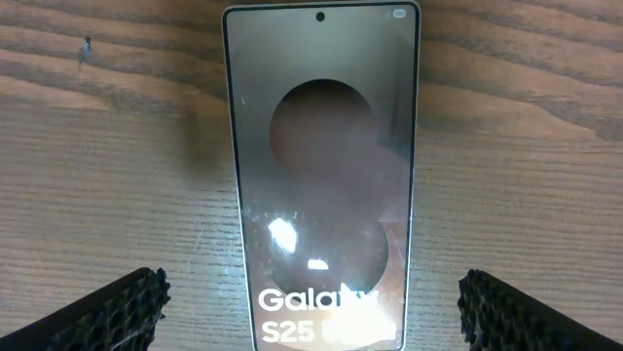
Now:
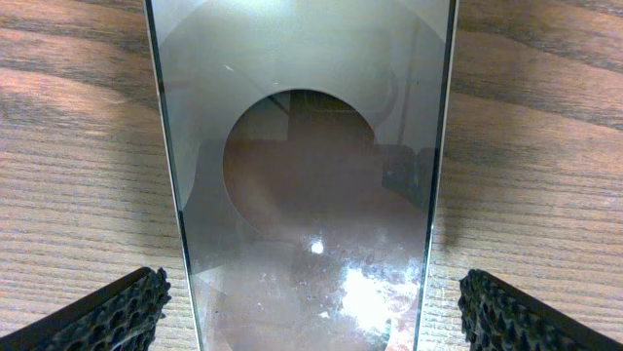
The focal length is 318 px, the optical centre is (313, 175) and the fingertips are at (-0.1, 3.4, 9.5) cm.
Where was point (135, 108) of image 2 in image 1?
[205, 97]
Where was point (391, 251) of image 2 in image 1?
[387, 190]
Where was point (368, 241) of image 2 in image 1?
[368, 185]
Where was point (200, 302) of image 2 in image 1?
[248, 238]
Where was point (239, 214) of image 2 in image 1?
[279, 169]
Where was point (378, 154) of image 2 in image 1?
[373, 122]
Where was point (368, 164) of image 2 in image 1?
[368, 129]
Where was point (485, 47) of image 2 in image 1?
[440, 51]
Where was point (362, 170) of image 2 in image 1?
[364, 133]
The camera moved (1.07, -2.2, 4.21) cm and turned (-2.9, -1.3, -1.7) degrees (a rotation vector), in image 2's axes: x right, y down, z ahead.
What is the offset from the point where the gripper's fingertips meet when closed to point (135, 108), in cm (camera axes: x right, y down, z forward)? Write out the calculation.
In image 1: (205, 97)
Lens distortion: small
Without the rotation = (205, 97) rotated by (2.9, 1.3, 1.7) degrees = (214, 77)
Parallax in x = 214 - 135 = 79 px
Pixels from centre = 214 - 313 = -99 px
Depth = (focal length * move right - pixels from centre * move ahead) / parallax = (318 * 1.07 - (-99) * 4.21) / 79 = (340.26 - (-416.79)) / 79 = 757.05 / 79 = 9.6 cm
Right of the camera = (x - centre x) * depth / focal length = (135 - 313) * 9.6 / 318 = -5.4 cm
Down from the camera = (y - centre y) * depth / focal length = (108 - 175) * 9.6 / 318 = -2.0 cm
From the fingertips = (right, down, depth) - fingertips = (-5.4, -2.0, 9.6) - (-0.1, 3.4, 9.5) = (-5.3, -5.4, 0.1) cm
Between the fingers? no
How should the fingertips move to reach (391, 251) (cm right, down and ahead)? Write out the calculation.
In image 1: (387, 190)
Lens distortion: small
Without the rotation = (387, 190) rotated by (2.9, 1.3, 1.7) degrees = (394, 176)
Parallax in y = 176 - 251 = -75 px
Pixels from centre = 176 - 175 = 1 px
Depth = (focal length * move down - pixels from centre * move ahead) / parallax = (318 * (-2.2) - 1 * 4.21) / (-75) = (-699.6 - 4.21) / (-75) = -703.81 / (-75) = 9.4 cm
Right of the camera = (x - centre x) * depth / focal length = (391 - 313) * 9.4 / 318 = 2.3 cm
Down from the camera = (y - centre y) * depth / focal length = (251 - 175) * 9.4 / 318 = 2.2 cm
From the fingertips = (right, down, depth) - fingertips = (2.3, 2.2, 9.4) - (-0.1, 3.4, 9.5) = (2.4, -1.2, -0.1) cm
Between the fingers? maybe
